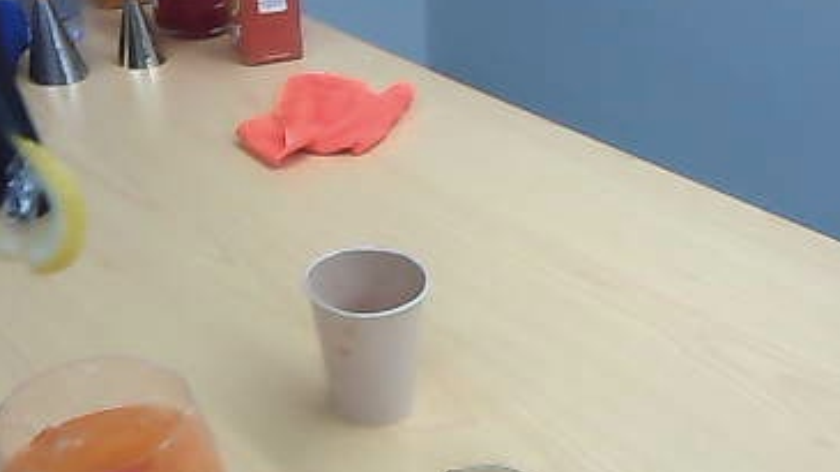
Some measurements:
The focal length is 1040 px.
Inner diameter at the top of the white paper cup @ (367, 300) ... 7 centimetres
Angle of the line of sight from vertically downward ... 60 deg
